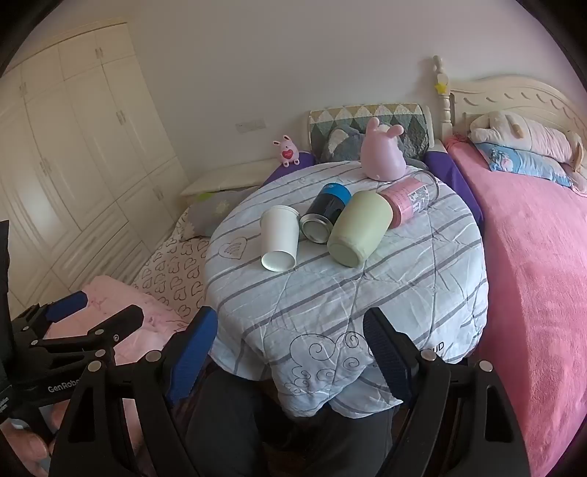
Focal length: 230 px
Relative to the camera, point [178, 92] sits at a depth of 140.5 centimeters.
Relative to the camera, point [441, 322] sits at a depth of 22.6 centimeters.
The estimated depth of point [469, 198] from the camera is 57.1 centimeters.
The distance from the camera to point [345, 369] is 25.1 centimeters.
